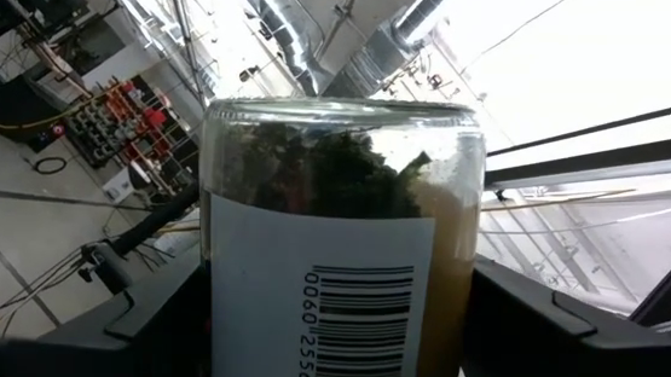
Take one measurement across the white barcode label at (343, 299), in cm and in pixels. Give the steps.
Actual span ≈ 4.0 cm
Edges: (213, 299), (423, 299)
Span in pixels = 423 - 213 = 210 px
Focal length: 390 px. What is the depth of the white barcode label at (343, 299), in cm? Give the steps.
Distance = focal length * actual span / span in pixels = 390 * 4.0 / 210 = 7.4 cm
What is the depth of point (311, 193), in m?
0.066
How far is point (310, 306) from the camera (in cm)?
6.9
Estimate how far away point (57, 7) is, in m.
3.578
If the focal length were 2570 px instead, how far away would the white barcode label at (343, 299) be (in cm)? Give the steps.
Distance = focal length * actual span / span in pixels = 2570 * 4.0 / 210 = 49.0 cm
